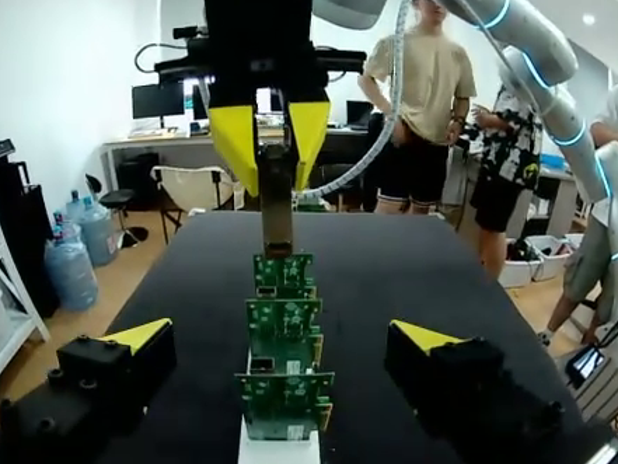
Q1. Would you say the spot at pixel (x=90, y=243) sits under 3.7 ft away from the camera? Yes or no?
A1. No

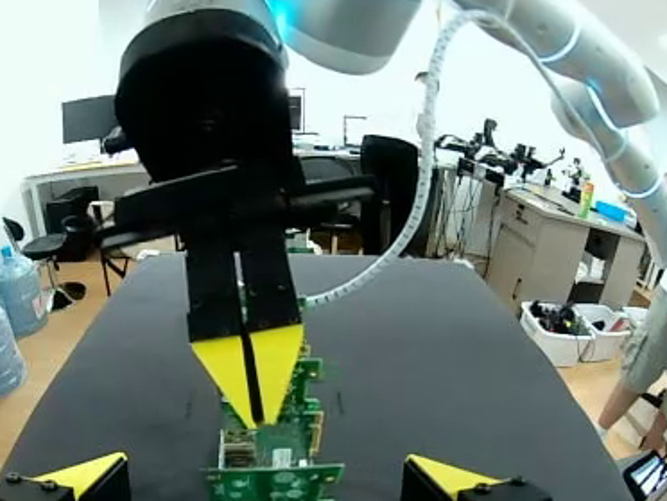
Q2. Would you say the spot at pixel (x=97, y=281) sits under 15 ft away from the camera? Yes or no?
A2. Yes

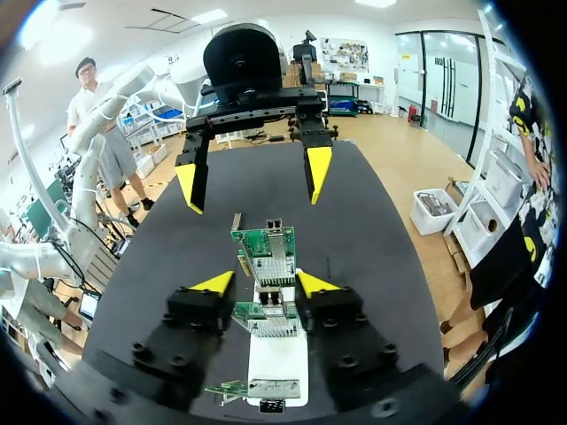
Q3. Would you say the spot at pixel (x=207, y=322) sits under 0.1 ft away from the camera? Yes or no?
A3. No

